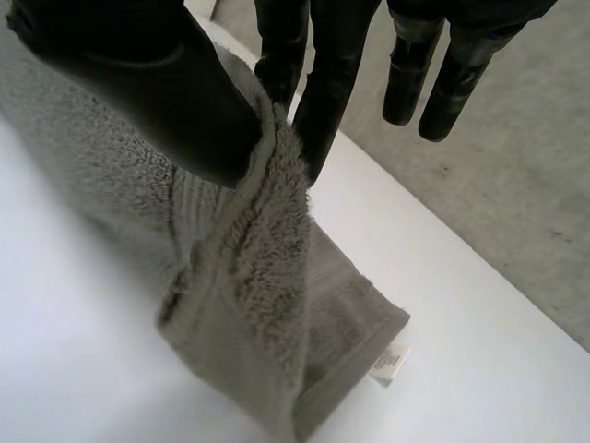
If I drew a straight line from the surface at (560, 375) to the surface at (449, 233), how long would it be in millimetres? Just the number.
260
Is the surface at (449, 233) less than 460 mm from the camera? (Y/N)
N.
How far from the camera would you say the surface at (546, 339) is in millimetres? Just the number.
541
Of the surface at (368, 127) and the surface at (371, 246), which one is farther from the camera?
surface at (368, 127)
Tell me the distance between the camera and the surface at (545, 244). Measure in millimetres. Just the number.
579
